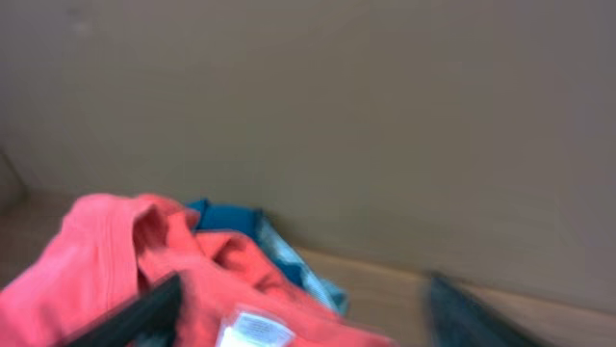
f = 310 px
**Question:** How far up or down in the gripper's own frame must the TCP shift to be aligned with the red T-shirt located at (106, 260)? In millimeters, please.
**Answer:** down: 54 millimeters

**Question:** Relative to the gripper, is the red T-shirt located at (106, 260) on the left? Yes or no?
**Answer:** yes

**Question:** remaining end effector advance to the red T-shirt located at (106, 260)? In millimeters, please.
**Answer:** 70 millimeters

